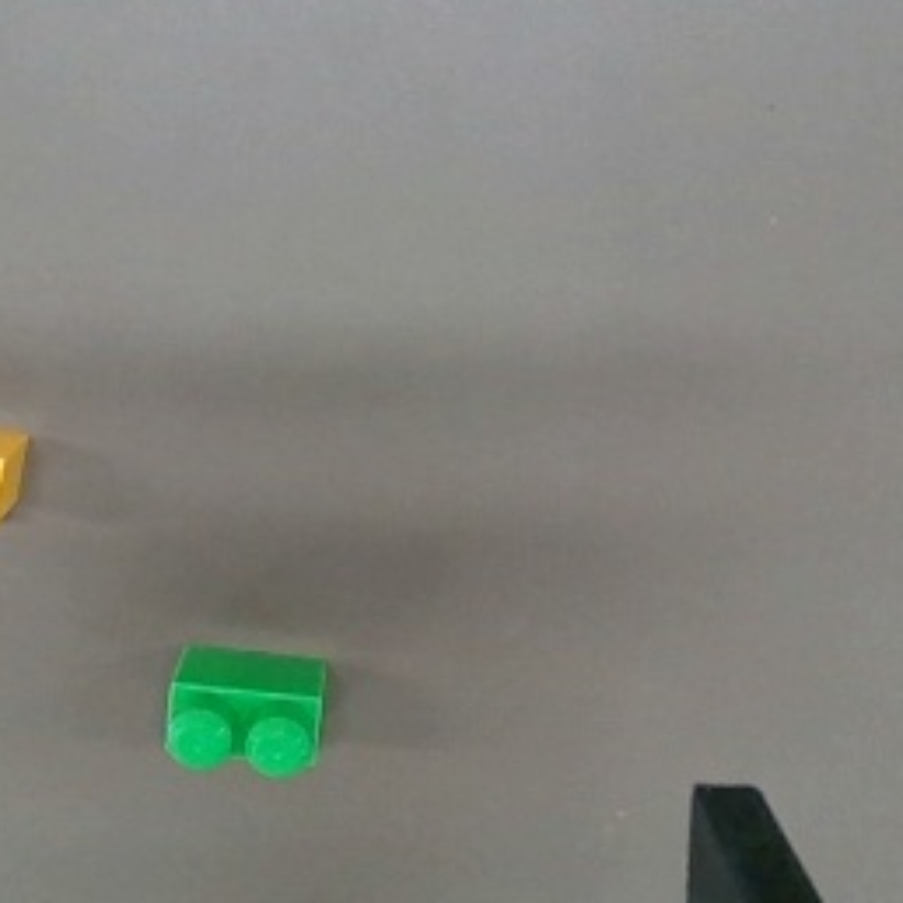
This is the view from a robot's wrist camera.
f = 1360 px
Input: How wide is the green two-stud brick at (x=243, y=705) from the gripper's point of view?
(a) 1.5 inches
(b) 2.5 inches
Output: b
